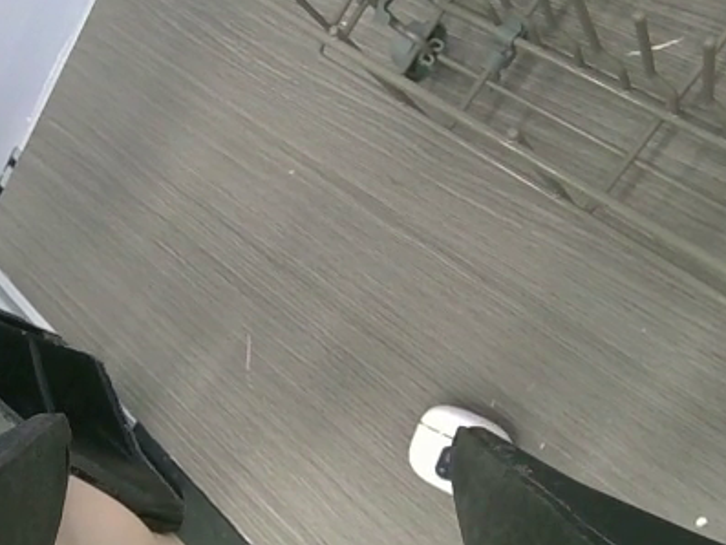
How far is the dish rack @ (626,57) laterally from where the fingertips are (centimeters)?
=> Right: 18.7 cm
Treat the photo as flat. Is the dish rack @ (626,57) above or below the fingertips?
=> Above
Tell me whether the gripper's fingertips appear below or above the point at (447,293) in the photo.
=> Below
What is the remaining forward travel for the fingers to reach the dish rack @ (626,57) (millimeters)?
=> Approximately 273 mm
